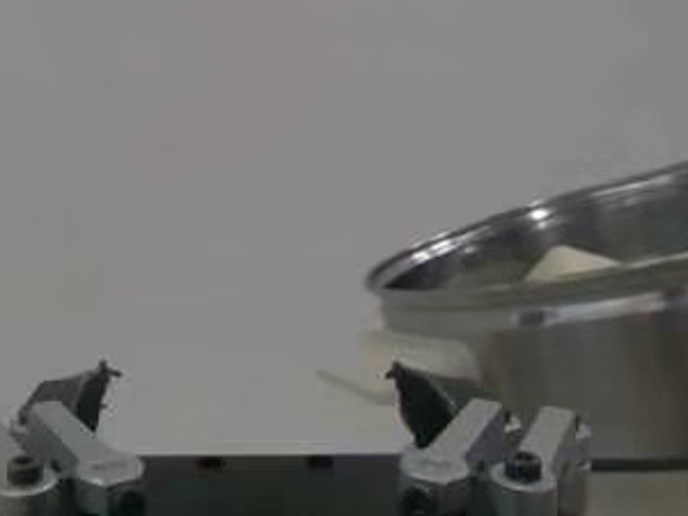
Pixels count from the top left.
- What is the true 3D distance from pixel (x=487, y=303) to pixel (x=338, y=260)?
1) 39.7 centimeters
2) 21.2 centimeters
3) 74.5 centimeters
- 1
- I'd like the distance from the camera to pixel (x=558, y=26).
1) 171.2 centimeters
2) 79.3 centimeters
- 2
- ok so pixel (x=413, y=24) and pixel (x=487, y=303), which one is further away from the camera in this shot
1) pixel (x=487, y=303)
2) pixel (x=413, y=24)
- 2
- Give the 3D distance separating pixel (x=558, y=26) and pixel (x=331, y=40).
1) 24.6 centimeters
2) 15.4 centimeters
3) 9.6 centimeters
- 1
